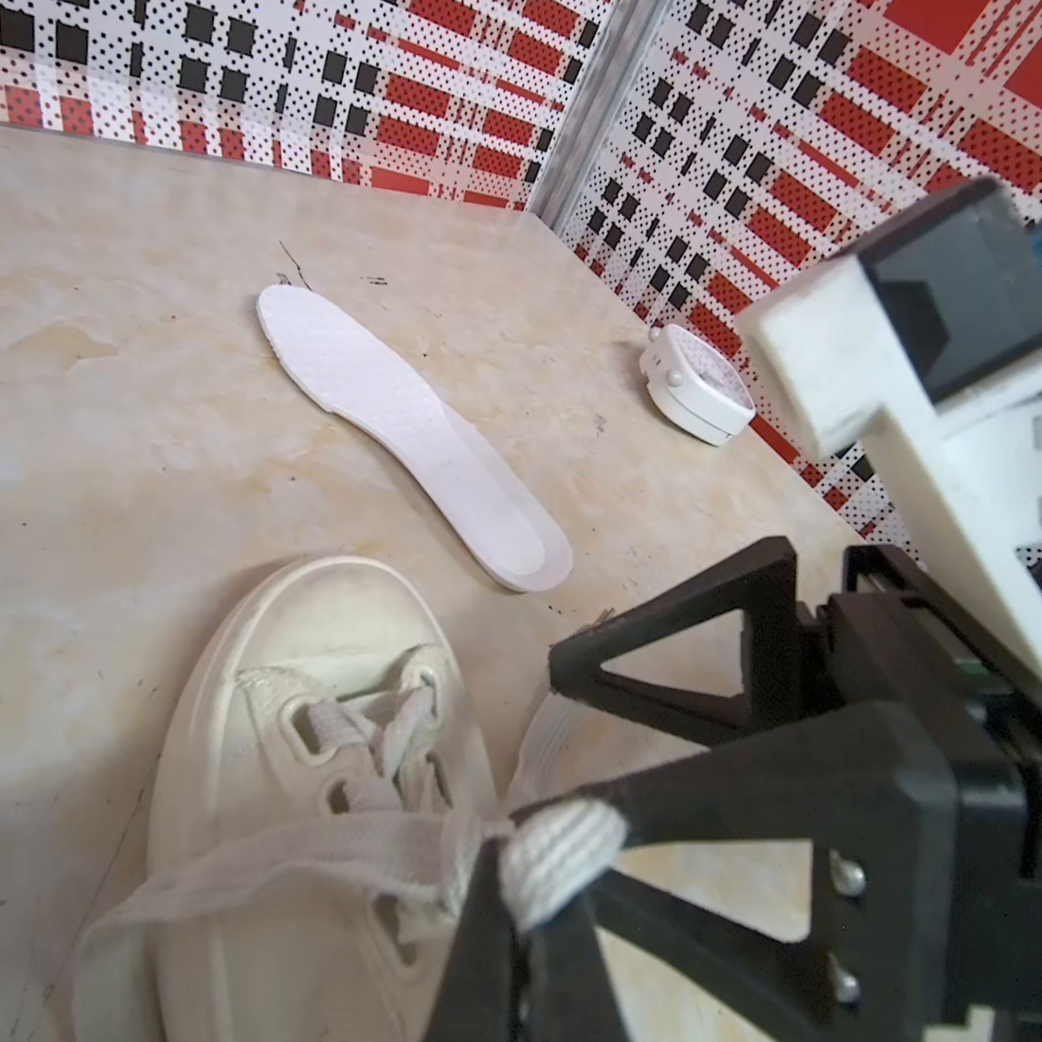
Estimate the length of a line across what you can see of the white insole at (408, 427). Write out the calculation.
Real size: about 23.9 cm
Opposite edges: (266, 288), (563, 580)
Apparent size = sqrt((563 - 266)^2 + (580 - 288)^2) = 417 px
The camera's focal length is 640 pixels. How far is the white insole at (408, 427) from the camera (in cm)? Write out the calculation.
Depth = focal length * real size / apparent size = 640 * 23.9 / 417 = 36.7 cm
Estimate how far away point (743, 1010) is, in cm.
12.2
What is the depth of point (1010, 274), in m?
0.108
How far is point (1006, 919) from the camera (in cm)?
10.3
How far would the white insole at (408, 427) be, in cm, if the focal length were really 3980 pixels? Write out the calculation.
Depth = focal length * real size / apparent size = 3980 * 23.9 / 417 = 228.1 cm
